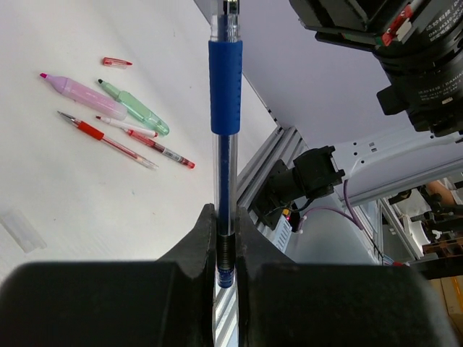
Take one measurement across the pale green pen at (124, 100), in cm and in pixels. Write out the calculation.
Actual size ≈ 11.6 cm
Opposite edges: (99, 79), (166, 134)
Size in pixels = √((166 - 99)² + (134 - 79)²) = 87 px
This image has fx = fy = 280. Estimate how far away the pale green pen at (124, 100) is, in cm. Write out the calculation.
Depth = focal length × actual size / size in pixels = 280 × 11.6 / 87 = 37.3 cm
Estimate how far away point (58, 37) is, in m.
0.359
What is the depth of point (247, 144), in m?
0.610
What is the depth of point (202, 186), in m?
0.452
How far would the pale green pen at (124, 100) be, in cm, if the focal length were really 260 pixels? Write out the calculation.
Depth = focal length × actual size / size in pixels = 260 × 11.6 / 87 = 34.7 cm
